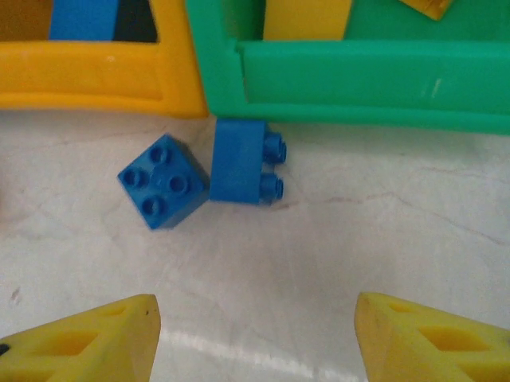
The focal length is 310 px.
To look directly at the dark blue lego at pixel (165, 182), should a person sharing the camera's viewpoint turn left or right?
left
If a scanner moves across this frame right to left, which of the blue brick at pixel (78, 20) or the dark blue lego at pixel (165, 182) gets scanned earlier?
the dark blue lego
